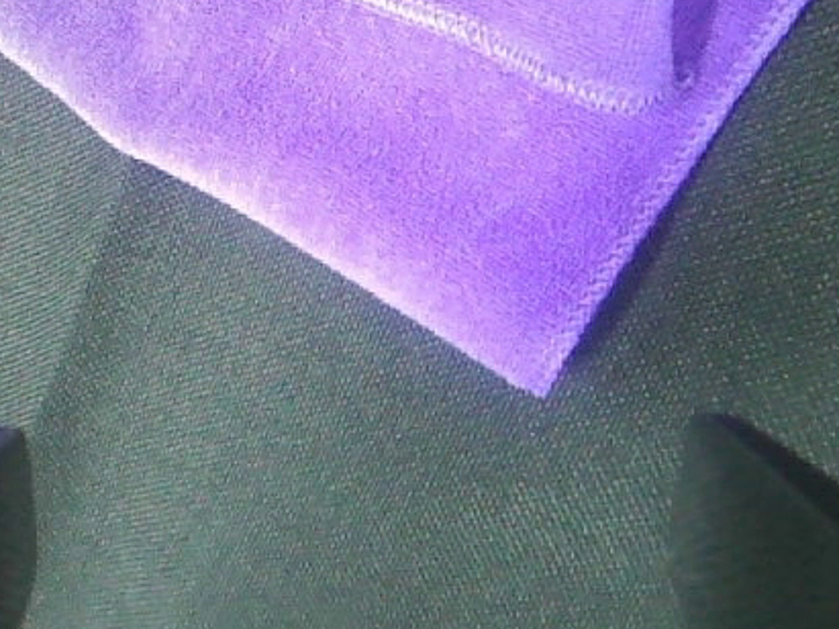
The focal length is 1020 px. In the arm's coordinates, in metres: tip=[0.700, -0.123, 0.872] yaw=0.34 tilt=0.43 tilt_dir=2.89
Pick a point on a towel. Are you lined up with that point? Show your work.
Towel: at (439, 23)
Spot straight below the gripper: (507, 323)
Gap right in the picture ≈ -0.019 m
Gap up in the picture ≈ 0.063 m
Picture right, in the arm's axes = (cos(yaw), sin(yaw)) = (cos(0.34), sin(0.34)) = (0.943, 0.333)
Picture up, in the arm's axes = (-sin(yaw), cos(yaw)) = (-0.333, 0.943)
Move = gap right · picture right + gap up · picture up = -0.019 · (0.943, 0.333) + 0.063 · (-0.333, 0.943) = (-0.039, 0.053) m
Target = tip + move = (0.700, -0.123) + (-0.039, 0.053) = (0.661, -0.070) m
Distance to move = √((-0.039)² + 0.053²) = 0.066 m
Lined up (within 0.02 m)? 0.066 ≥ 0.02, so no
